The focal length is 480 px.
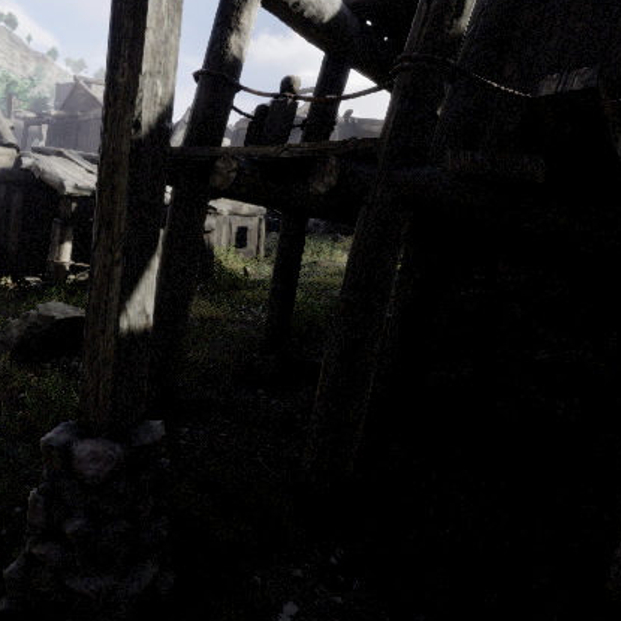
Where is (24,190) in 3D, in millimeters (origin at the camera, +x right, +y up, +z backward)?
(-7127, 2960, -11191)

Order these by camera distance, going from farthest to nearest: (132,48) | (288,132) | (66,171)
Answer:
(66,171) → (288,132) → (132,48)

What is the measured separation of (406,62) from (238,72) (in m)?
2.03

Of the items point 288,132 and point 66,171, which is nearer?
point 288,132

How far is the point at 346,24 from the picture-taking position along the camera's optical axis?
6174 mm

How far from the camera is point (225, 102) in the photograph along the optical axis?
483cm

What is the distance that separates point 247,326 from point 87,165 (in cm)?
628

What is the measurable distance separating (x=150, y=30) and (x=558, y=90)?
220 cm

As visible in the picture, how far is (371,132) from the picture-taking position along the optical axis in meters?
29.1

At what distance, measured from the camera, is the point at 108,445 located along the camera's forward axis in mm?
2792

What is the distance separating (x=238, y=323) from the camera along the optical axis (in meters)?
10.1

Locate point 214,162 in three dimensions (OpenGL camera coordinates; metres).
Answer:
(-1.00, 1.51, -4.71)

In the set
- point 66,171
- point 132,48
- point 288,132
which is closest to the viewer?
point 132,48

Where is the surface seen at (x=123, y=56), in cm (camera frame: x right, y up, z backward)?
(-107, 145, -254)

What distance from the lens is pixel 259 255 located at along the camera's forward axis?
1925 cm

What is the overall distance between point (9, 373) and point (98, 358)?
4634mm

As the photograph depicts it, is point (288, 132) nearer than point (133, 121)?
No

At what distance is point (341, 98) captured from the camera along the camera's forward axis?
4.14 metres

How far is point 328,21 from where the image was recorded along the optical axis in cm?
583

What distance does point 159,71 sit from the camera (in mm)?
2613

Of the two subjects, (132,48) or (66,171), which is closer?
(132,48)

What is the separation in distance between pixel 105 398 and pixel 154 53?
203 cm

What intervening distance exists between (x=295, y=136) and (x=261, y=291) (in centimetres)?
2198
